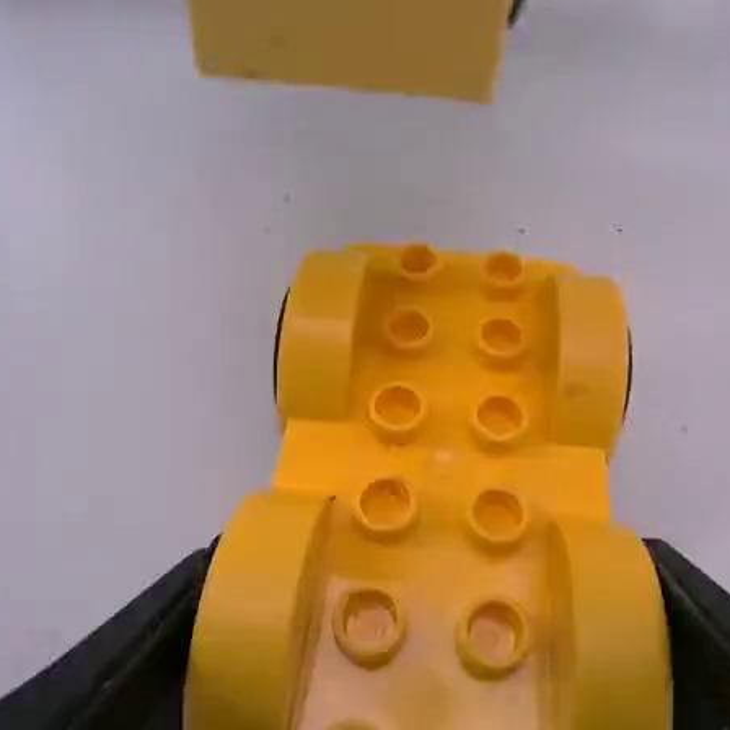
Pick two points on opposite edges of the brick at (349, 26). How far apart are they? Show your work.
True size ≈ 3.2 cm
Opposite edges: (193, 26), (510, 26)
Size in the image = 510 - 193 = 317 px
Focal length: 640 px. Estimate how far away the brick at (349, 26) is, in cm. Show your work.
Depth = focal length · true size / size in the image = 640 · 3.2 / 317 = 6.5 cm
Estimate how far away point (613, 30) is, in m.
0.27
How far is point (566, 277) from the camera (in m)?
0.11
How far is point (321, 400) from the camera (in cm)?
9.8
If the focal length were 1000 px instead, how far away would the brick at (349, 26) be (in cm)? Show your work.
Depth = focal length · true size / size in the image = 1000 · 3.2 / 317 = 10.1 cm
